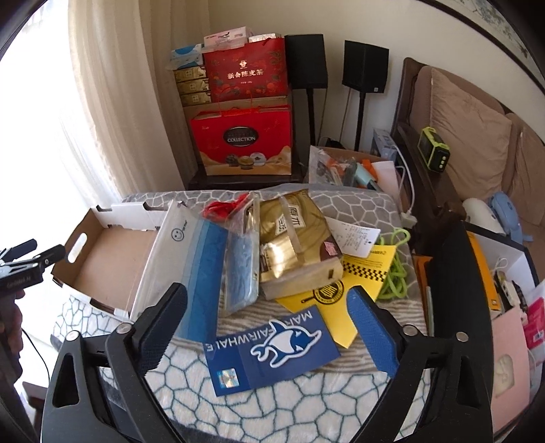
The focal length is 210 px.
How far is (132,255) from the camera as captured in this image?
300 mm

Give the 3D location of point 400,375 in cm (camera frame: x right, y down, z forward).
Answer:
(4.0, 4.5, 4.2)

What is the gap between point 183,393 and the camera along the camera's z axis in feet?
0.531

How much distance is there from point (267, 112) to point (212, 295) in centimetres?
54.2

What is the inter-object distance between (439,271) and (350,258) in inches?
6.89

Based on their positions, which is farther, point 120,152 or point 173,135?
point 173,135

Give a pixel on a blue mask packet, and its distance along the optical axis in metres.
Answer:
(242, 269), 0.237 metres

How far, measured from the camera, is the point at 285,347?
0.196 metres

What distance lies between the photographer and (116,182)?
422 mm

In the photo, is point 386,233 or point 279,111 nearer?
point 386,233

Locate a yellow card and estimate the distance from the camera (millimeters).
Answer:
[341,300], 220 millimeters

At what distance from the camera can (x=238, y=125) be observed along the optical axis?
0.606 meters

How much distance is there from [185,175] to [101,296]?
61.6cm

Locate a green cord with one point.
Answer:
[395,269]

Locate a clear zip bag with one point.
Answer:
(191, 266)

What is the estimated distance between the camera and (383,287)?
225mm

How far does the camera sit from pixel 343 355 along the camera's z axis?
0.615ft

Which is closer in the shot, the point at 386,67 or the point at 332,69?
the point at 386,67

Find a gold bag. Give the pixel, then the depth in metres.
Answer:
[296, 245], 0.218 metres

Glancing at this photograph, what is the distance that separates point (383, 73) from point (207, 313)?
38.68 inches

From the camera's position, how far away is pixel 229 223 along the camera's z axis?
32.2 centimetres

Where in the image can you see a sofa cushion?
[470, 133]

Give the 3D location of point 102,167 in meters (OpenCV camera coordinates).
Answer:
(-0.408, -0.144, 0.384)
